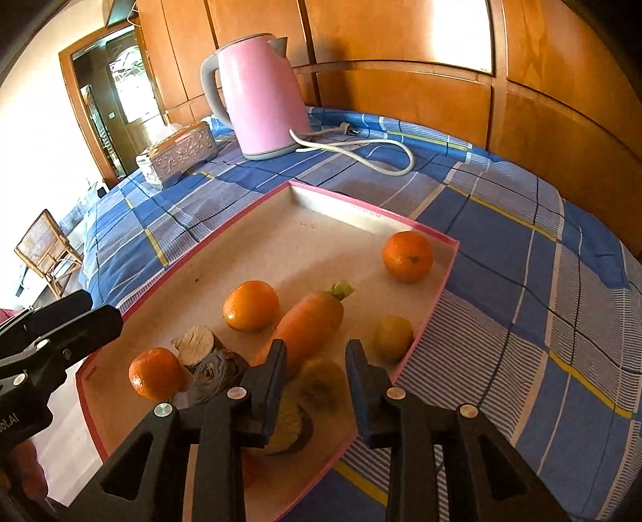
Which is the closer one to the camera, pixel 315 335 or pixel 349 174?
pixel 315 335

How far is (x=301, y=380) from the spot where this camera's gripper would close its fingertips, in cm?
3.0

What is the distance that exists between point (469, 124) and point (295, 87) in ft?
1.012

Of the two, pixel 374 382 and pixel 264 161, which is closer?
pixel 374 382

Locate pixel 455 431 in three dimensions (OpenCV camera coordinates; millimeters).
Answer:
(46, 49, 60)

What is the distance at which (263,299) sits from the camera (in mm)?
161

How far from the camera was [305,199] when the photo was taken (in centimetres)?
25.8

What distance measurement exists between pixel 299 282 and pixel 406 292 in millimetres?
86

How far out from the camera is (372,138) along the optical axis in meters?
0.424

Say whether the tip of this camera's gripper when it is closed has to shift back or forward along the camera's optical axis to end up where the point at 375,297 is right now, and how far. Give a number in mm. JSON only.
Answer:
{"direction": "forward", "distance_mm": 53}

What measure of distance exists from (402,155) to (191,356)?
37.5 centimetres

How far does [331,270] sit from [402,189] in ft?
0.504

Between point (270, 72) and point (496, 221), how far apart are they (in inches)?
15.76

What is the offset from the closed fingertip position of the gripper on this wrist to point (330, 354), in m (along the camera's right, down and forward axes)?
(0.009, 0.012, 0.029)

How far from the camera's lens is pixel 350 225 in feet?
0.778

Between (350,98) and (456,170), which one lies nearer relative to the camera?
(456,170)

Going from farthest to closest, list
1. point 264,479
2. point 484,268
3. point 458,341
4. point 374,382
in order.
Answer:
point 484,268
point 458,341
point 264,479
point 374,382

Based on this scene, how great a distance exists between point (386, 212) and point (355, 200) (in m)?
0.033

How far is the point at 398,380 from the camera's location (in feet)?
0.468

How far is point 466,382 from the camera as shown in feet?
0.434

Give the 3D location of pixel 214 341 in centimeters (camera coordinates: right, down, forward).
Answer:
(-6.6, 4.0, 14.7)

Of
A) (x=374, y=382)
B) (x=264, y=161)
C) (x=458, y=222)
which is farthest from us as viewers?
(x=264, y=161)

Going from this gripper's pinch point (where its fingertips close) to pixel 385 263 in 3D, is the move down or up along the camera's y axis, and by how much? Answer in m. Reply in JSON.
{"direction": "up", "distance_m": 0.050}

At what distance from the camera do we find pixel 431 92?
0.301 metres

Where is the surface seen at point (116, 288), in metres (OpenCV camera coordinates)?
(-0.248, 0.010, 0.233)

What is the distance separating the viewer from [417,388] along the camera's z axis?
0.136 metres

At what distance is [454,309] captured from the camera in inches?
6.65
